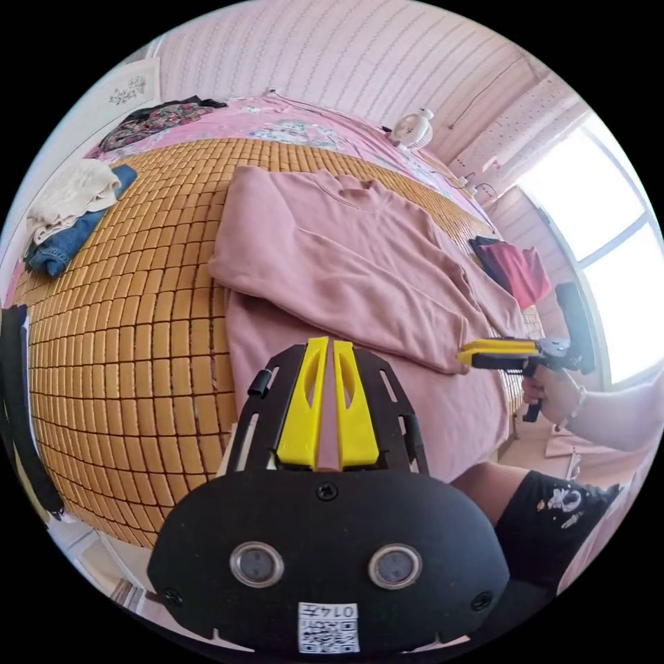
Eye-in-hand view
If you measured straight from the point at (445,297) to the point at (346,502) with a ruler, what would you get? Roughly is fine. Don't use digits.
forty-one centimetres
quick check: the point at (191,409) or the point at (445,297) closer to cam?
the point at (191,409)
Judging from the image, how far is the point at (191,409) from the point at (241,335)? Roughly is fine. Don't use digits.
ten centimetres
How far does the point at (185,353) sit from the point at (225,418)? Roughly is fine. Don't use digits.
nine centimetres
What depth does the camera see the point at (398,261) at? Roughly is fine. Don't use digits.
thirty-five centimetres
